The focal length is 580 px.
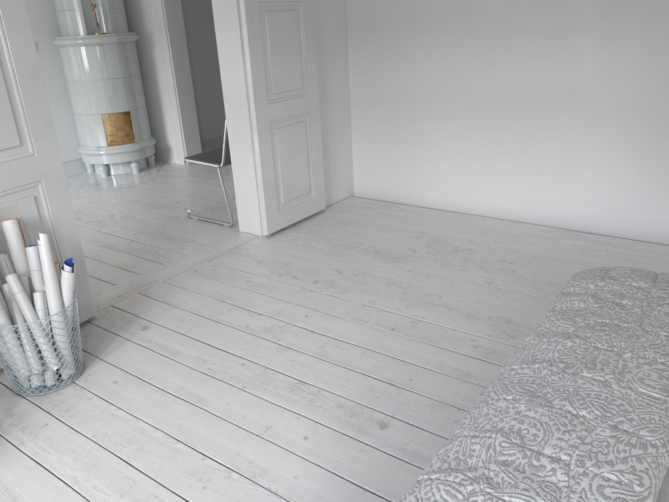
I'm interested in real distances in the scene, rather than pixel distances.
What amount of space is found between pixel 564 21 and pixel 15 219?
317 cm

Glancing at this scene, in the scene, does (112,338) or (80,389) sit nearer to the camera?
(80,389)

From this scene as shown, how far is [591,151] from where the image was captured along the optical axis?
11.9ft

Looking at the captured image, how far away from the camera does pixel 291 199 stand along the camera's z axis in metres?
4.10

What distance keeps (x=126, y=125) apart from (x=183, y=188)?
1.03 m

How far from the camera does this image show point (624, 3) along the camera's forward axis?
10.7ft

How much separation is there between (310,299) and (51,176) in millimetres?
1382

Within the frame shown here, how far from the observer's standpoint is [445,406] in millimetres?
2191

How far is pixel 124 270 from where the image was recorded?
358 centimetres

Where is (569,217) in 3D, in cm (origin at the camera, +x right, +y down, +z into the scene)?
(156, -21, 385)

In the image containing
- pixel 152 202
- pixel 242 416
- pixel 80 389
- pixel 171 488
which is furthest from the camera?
pixel 152 202

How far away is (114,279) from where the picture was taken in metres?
3.47

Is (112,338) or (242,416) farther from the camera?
(112,338)

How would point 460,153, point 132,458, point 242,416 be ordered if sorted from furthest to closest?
1. point 460,153
2. point 242,416
3. point 132,458

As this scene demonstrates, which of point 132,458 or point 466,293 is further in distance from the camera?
point 466,293

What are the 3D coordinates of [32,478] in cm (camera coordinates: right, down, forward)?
(-102, 77, 195)

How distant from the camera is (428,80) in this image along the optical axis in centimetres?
412

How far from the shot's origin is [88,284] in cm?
292

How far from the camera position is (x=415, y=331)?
2710 millimetres

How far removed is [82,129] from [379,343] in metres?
4.39

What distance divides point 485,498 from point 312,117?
11.2ft

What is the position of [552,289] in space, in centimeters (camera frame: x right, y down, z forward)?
(114, 21, 303)

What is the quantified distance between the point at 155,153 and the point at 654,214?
16.2ft
